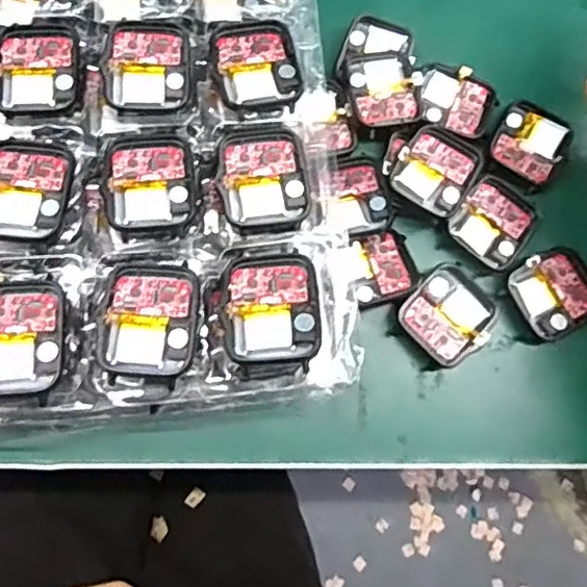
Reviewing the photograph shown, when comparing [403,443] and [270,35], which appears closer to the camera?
[270,35]

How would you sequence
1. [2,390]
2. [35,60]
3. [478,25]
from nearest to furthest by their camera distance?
[2,390], [35,60], [478,25]

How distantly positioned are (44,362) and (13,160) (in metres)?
0.083

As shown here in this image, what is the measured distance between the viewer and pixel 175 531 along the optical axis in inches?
22.10

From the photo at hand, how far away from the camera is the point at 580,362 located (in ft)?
1.102

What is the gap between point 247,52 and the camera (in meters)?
0.267

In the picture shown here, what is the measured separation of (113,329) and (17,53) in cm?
13.0

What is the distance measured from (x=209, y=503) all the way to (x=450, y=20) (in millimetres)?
426

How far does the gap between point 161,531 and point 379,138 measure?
0.412m

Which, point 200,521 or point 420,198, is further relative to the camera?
point 200,521

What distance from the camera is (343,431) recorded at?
31.2 cm

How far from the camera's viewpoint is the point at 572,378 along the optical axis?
0.334m

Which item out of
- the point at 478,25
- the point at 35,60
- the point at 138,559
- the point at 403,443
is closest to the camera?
the point at 35,60

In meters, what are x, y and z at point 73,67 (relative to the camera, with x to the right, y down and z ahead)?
(-0.098, -0.100, 0.256)

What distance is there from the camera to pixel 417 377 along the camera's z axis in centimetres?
31.9

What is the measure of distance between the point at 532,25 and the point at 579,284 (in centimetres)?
14.9

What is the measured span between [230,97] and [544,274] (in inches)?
7.04

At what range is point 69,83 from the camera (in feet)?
0.835

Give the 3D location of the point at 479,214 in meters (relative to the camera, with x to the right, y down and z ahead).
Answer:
(0.093, -0.043, 0.328)

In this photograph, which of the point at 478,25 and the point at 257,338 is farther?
the point at 478,25

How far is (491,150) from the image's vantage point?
0.333 meters

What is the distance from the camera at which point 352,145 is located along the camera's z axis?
0.322 meters

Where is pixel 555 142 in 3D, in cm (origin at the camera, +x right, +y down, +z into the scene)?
(13.6, -8.2, 33.8)
